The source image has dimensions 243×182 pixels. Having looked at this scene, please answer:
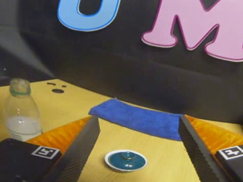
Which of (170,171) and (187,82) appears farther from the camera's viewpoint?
(187,82)

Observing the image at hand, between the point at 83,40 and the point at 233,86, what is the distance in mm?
605

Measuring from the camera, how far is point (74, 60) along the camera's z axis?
639 millimetres

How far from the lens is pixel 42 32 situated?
0.63 m

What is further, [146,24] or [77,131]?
[146,24]

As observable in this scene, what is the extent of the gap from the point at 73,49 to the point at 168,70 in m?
0.40

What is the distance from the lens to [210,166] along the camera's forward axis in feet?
0.21

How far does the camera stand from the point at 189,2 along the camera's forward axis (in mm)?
372

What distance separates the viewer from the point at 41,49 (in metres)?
0.67

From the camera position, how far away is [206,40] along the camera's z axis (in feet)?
1.34

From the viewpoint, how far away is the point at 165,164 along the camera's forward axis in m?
0.34

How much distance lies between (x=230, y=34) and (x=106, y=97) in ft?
1.84

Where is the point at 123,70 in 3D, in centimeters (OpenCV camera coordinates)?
(0.7, -8.4, 56.9)

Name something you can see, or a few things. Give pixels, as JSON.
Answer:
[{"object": "bottle", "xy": [22, 117]}]

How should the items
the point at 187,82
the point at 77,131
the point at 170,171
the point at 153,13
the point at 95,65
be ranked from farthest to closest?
the point at 95,65, the point at 187,82, the point at 153,13, the point at 170,171, the point at 77,131

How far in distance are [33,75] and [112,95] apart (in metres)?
0.48

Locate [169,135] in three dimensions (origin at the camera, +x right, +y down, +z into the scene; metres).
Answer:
(0.149, 0.168, 0.467)

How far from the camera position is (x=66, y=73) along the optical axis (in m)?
0.70
